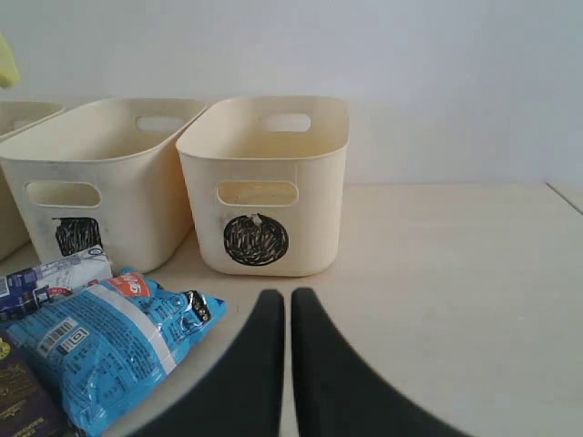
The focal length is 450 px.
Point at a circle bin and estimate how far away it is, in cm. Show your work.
Location: (251, 225)
Edges: (187, 186), (342, 186)
Size in pixels = 342 − 187 = 155 px
Physical size ≈ 15.7 cm
Depth = focal length × physical size ÷ size in pixels = 450 × 15.7 ÷ 155 = 45.6 cm
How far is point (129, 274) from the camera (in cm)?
41.1
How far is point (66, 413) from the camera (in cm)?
30.8
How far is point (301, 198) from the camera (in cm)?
43.0
